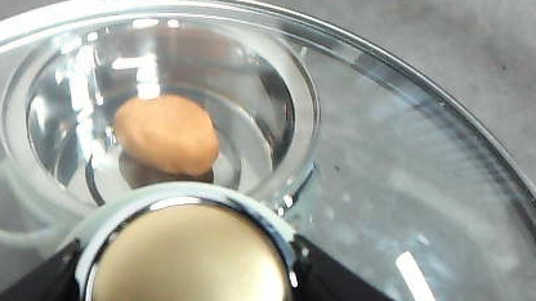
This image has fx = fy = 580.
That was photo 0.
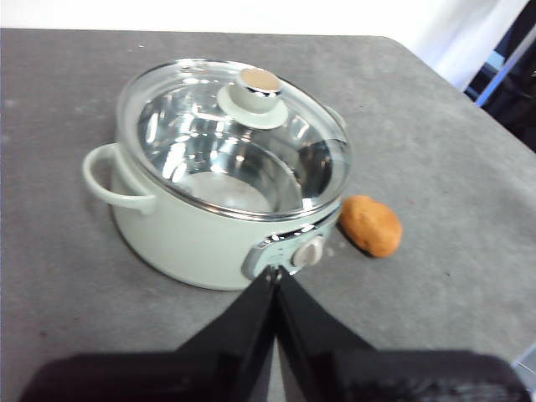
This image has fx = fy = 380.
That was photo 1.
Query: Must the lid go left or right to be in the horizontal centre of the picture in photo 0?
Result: left
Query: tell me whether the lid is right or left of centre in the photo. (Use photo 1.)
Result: left
